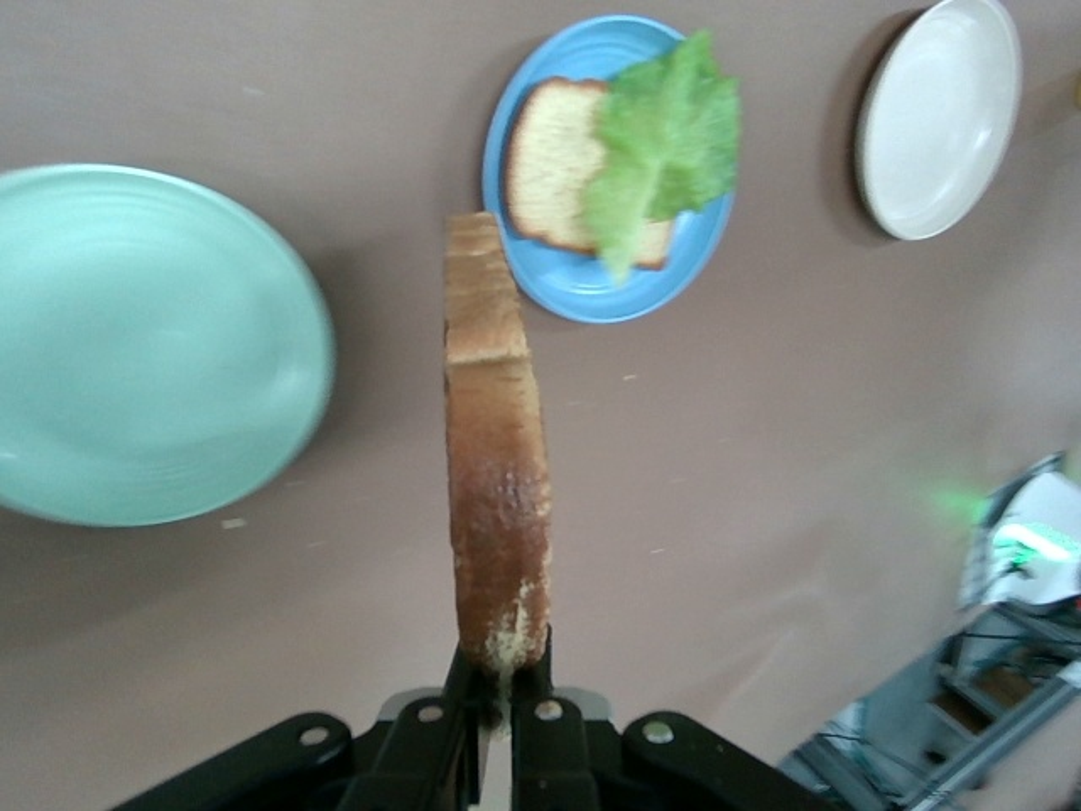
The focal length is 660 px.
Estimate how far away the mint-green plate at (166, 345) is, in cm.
37.9
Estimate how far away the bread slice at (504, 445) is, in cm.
12.1
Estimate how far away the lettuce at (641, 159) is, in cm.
44.5
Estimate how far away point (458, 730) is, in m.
0.114
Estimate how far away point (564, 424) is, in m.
0.531
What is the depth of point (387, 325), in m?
0.432
